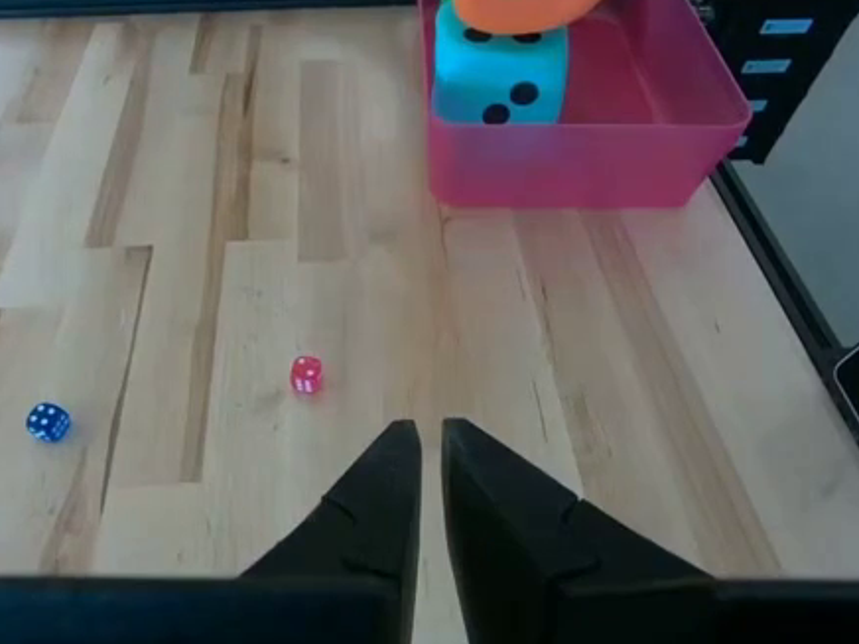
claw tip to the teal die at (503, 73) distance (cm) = 32.2
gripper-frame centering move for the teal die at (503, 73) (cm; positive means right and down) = [6.5, -7.0]
